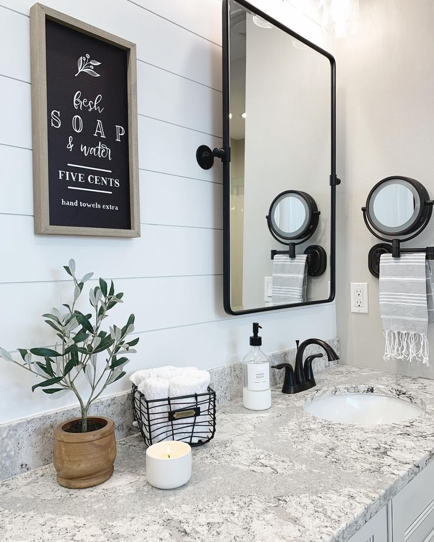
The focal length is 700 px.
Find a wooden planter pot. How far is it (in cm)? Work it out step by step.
Location: (84, 454)
Opposite edges: (62, 485), (109, 417)
Size in the image = sqrt((109 - 62)**2 + (485 - 417)**2) = 83 px
Real size ~ 16.1 cm
Depth = focal length * real size / size in the image = 700 * 16.1 / 83 = 135.8 cm
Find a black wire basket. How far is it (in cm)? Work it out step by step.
Location: (176, 417)
Opposite edges: (134, 415), (214, 419)
Size in the image = sqrt((214 - 134)**2 + (419 - 415)**2) = 80 px
Real size ~ 17.5 cm
Depth = focal length * real size / size in the image = 700 * 17.5 / 80 = 153.1 cm
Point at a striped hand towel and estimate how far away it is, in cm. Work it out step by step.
Location: (404, 307)
Opposite edges: (401, 255), (408, 360)
Size in the image = sqrt((408 - 401)**2 + (360 - 255)**2) = 105 px
Real size ~ 30.3 cm
Depth = focal length * real size / size in the image = 700 * 30.3 / 105 = 202.0 cm
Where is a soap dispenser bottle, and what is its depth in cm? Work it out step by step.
Location: (256, 376)
Opposite edges: (255, 321), (256, 409)
Size in the image = sqrt((256 - 255)**2 + (409 - 321)**2) = 88 px
Real size ~ 21.9 cm
Depth = focal length * real size / size in the image = 700 * 21.9 / 88 = 174.2 cm
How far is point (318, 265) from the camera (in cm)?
214.1
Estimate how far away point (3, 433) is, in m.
1.412
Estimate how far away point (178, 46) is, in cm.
175.2
